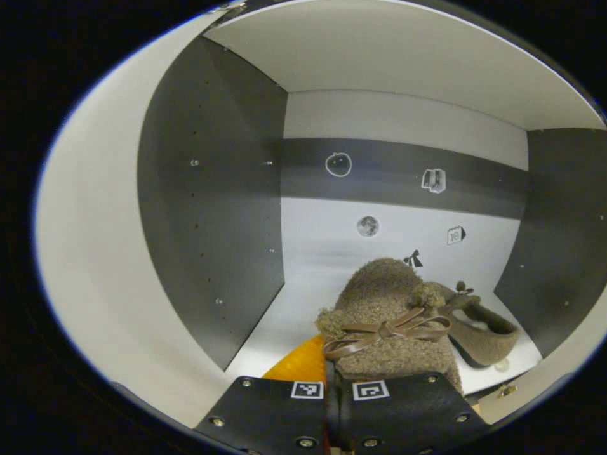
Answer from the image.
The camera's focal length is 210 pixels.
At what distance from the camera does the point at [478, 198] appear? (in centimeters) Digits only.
25.9

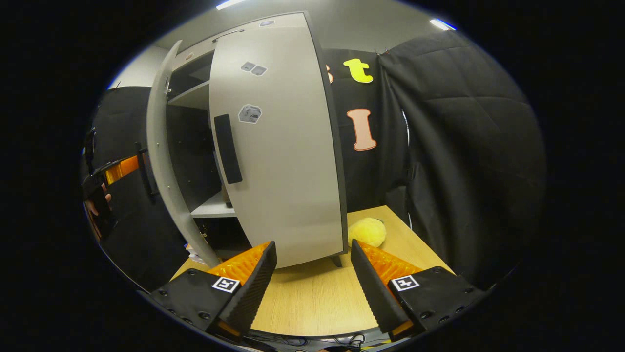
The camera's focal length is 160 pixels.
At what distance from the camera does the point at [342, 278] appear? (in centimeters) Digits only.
42.6

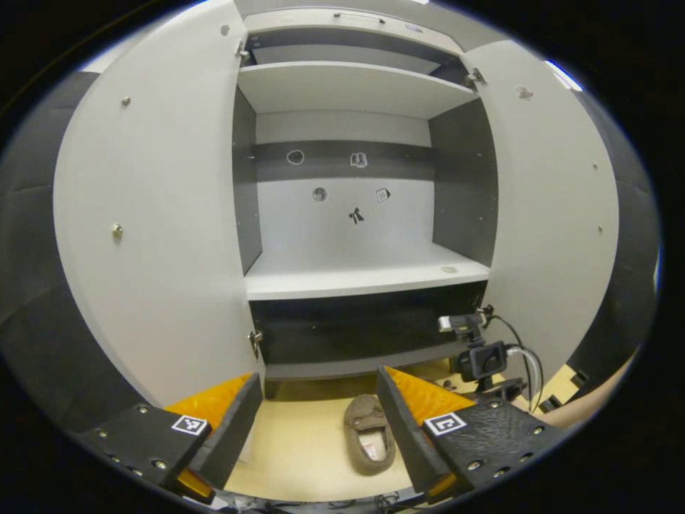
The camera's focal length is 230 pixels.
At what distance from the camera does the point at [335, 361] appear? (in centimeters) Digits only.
41.6

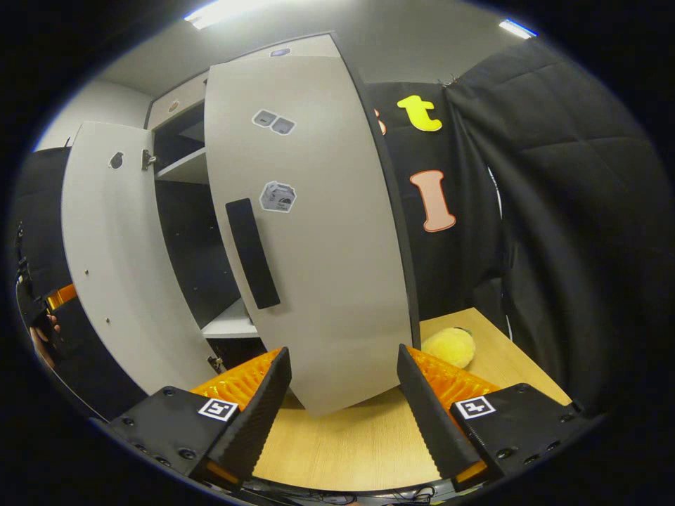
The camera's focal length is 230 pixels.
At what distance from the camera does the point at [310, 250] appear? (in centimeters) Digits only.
30.0

